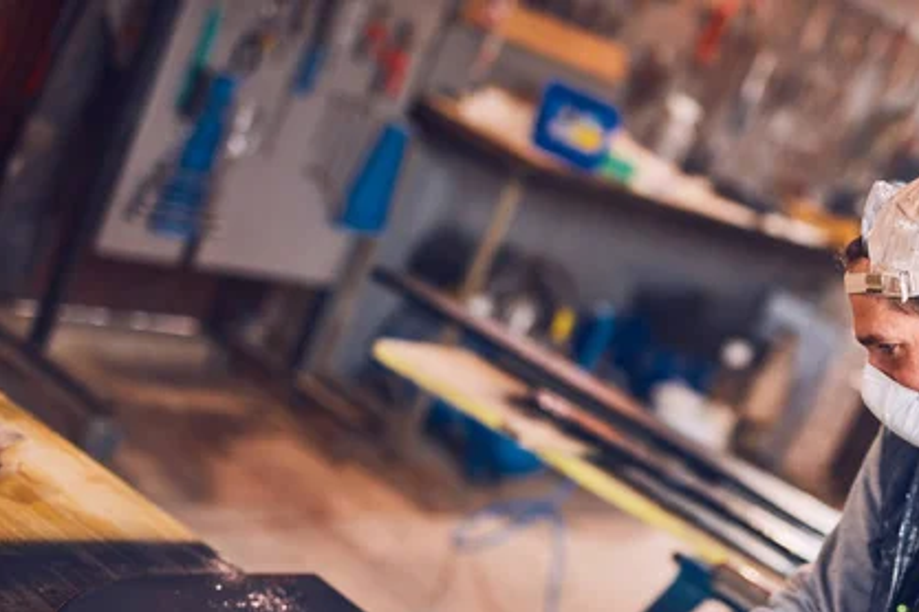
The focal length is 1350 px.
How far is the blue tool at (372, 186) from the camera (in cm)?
478.3
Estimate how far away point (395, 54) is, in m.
4.66
